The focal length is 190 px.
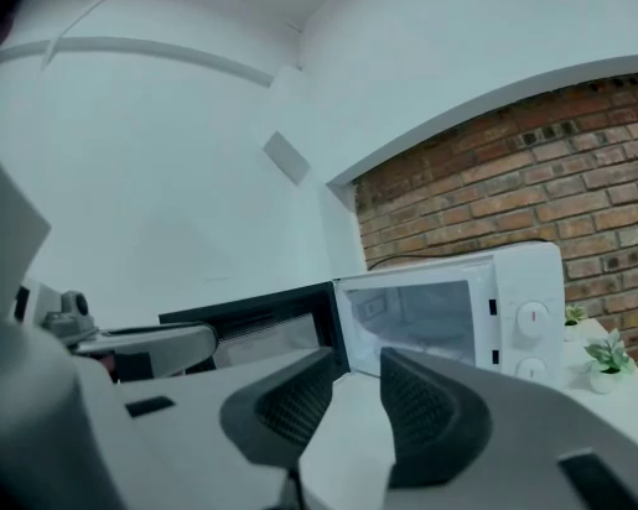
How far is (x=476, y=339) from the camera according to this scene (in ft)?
0.66

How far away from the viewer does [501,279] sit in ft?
0.51

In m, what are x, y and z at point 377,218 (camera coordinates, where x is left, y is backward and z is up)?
(-0.246, -0.765, 0.158)

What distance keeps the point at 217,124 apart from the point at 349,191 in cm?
68.9

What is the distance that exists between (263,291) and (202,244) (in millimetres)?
276

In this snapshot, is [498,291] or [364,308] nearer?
[498,291]

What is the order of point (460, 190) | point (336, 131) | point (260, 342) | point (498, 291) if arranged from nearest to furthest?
point (498, 291), point (260, 342), point (460, 190), point (336, 131)

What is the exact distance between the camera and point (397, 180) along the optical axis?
67.6 cm

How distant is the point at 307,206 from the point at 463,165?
24.78 inches

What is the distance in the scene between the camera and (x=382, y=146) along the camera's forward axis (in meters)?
0.56

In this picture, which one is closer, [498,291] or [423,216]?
[498,291]

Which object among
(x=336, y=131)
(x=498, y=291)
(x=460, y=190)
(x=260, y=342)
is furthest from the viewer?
(x=336, y=131)

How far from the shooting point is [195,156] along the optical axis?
2.117ft

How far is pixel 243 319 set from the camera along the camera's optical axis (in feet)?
1.08

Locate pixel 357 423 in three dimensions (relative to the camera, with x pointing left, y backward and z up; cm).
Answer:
(-5.4, -25.4, -29.4)

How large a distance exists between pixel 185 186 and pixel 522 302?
917 millimetres

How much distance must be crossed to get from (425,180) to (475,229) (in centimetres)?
25.3

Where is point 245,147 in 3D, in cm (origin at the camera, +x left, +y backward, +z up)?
(34.3, -77.7, 47.8)

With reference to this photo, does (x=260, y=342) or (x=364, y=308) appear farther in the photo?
(x=364, y=308)

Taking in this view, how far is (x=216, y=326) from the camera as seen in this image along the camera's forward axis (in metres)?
0.30

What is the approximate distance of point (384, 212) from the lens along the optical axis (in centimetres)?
73.2

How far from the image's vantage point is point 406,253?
660 millimetres

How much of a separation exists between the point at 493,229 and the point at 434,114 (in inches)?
15.38
